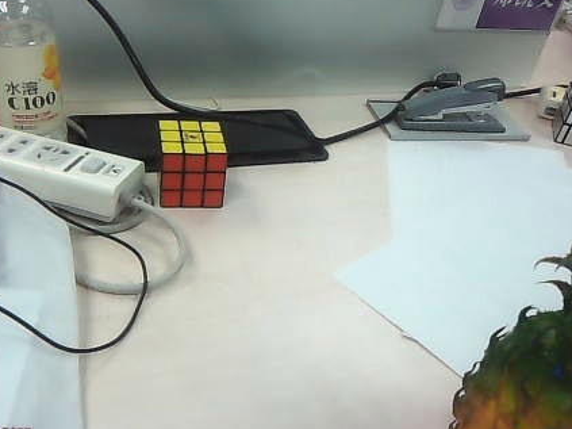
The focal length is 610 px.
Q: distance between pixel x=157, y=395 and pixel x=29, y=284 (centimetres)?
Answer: 11.7cm
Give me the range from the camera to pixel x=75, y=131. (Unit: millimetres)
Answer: 623mm
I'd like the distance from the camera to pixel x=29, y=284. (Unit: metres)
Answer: 0.410m
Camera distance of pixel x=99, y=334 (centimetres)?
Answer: 42.0cm
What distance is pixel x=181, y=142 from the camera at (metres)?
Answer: 0.535m
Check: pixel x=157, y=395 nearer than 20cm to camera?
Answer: No
